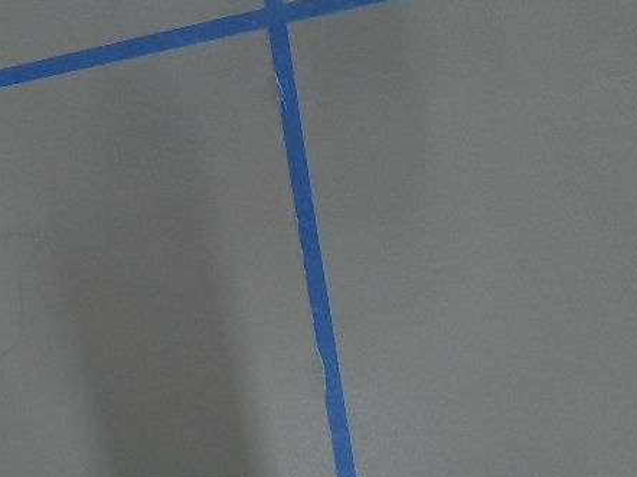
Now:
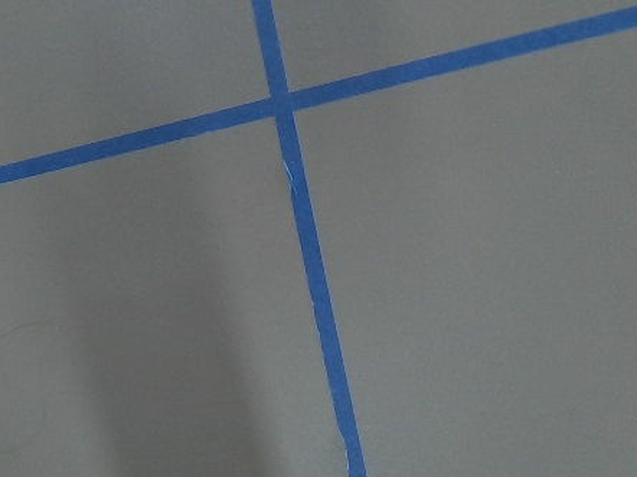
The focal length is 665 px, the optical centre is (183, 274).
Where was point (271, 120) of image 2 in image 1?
[264, 31]
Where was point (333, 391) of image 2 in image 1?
[314, 311]
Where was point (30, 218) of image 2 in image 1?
[16, 126]
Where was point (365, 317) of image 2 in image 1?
[350, 237]
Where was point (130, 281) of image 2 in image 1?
[114, 194]
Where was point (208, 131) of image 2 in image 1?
[199, 41]
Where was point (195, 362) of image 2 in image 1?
[176, 278]
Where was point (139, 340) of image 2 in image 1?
[120, 254]
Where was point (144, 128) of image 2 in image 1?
[135, 37]
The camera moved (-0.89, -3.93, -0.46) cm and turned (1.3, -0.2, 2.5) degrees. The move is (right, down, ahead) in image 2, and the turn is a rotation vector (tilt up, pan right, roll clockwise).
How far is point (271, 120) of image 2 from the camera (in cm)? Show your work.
Match in image 1: (264, 31)
Lens distortion: small
Corrected for the turn = (264, 31) rotated by (-1.3, 0.2, -2.5) degrees = (255, 45)
Disparity in y = 45 - 120 = -75 px
Pixels from centre = 45 - 274 = -229 px
Depth = (focal length * move down - pixels from centre * move ahead) / disparity = (665 * (-3.93) - (-229) * (-0.46)) / (-75) = (-2613.45 - 105.34) / (-75) = -2718.79 / (-75) = 36.3 cm
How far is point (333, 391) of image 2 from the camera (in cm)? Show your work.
Match in image 1: (314, 311)
Lens distortion: small
Corrected for the turn = (314, 311) rotated by (-1.3, 0.2, -2.5) degrees = (318, 320)
Disparity in y = 320 - 391 = -71 px
Pixels from centre = 320 - 274 = 46 px
Depth = (focal length * move down - pixels from centre * move ahead) / disparity = (665 * (-3.93) - 46 * (-0.46)) / (-71) = (-2613.45 - (-21.16)) / (-71) = -2592.29 / (-71) = 36.5 cm
